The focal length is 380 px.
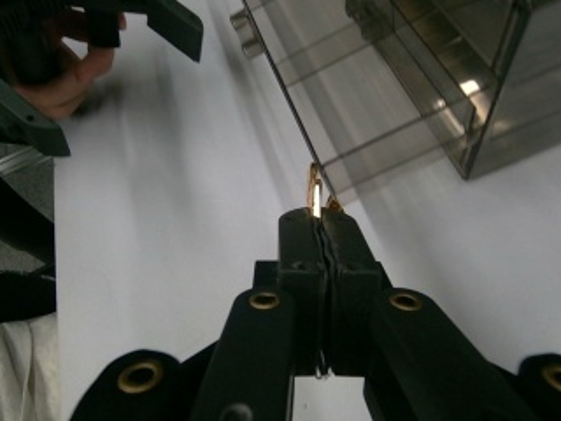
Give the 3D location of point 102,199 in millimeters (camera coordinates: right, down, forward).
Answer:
(-122, -8, 259)

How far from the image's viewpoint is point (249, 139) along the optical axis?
24.7cm

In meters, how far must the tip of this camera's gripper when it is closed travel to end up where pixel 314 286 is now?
0.04

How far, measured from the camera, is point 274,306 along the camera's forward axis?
0.222ft

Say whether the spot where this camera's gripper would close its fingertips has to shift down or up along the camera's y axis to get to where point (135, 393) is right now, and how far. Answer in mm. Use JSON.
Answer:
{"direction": "down", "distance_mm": 19}

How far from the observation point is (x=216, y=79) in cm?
27.7

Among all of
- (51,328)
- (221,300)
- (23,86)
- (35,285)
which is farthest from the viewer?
(35,285)

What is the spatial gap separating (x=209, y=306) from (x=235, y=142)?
0.10 metres

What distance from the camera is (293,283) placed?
0.244 ft

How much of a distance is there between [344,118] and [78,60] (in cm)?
18.3

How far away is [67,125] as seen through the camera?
0.979 ft

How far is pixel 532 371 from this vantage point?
5.6 cm

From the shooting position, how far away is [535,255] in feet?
0.57

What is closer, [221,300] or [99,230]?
[221,300]

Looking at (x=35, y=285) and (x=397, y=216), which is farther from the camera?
(x=35, y=285)

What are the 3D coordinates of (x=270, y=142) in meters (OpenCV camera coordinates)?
(-0.006, -0.043, 0.241)

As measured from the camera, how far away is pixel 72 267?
0.794ft

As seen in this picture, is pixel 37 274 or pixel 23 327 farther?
pixel 37 274

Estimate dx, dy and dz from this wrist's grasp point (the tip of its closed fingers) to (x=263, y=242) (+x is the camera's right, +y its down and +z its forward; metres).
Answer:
(-0.016, 0.012, 0.101)

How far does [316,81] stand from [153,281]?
0.534ft

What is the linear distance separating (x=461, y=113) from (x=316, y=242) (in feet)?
0.34

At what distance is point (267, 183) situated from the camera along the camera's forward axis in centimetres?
23.0

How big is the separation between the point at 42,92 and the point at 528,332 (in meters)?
0.30

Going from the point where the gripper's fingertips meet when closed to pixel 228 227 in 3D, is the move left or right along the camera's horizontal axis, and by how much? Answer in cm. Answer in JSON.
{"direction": "left", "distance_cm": 3.8}

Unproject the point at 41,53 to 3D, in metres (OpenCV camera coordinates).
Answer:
(-0.151, -0.099, 0.236)

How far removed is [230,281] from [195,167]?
0.08 metres

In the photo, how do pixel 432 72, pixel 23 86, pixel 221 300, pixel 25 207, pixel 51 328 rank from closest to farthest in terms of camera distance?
1. pixel 432 72
2. pixel 221 300
3. pixel 23 86
4. pixel 51 328
5. pixel 25 207
